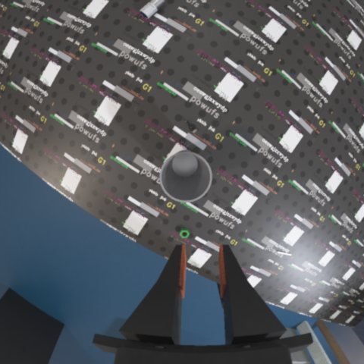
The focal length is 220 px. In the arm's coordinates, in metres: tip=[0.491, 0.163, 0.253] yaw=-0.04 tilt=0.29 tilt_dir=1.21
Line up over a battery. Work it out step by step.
Battery: pixel (151, 8)
Spot straight below the gripper: (188, 161)
Error right in the image ≈ -0.073 m
Error up in the image ≈ 0.319 m
Image right, in the arm's axes = (cos(yaw), sin(yaw)) = (cos(-0.04), sin(-0.04)) = (0.999, -0.040)
Image up, in the arm's axes = (-sin(yaw), cos(yaw)) = (0.040, 0.999)
Move = error right × image right + error up × image up = -0.073 × (0.999, -0.040) + 0.319 × (0.040, 0.999) = (-0.060, 0.322) m
Target = tip + move = (0.491, 0.163) + (-0.060, 0.322) = (0.431, 0.485) m
Length of the move = √((-0.060)² + 0.322²) = 0.328 m
Lined up before the move (within 0.02 m)? 0.328 ≥ 0.02, so no
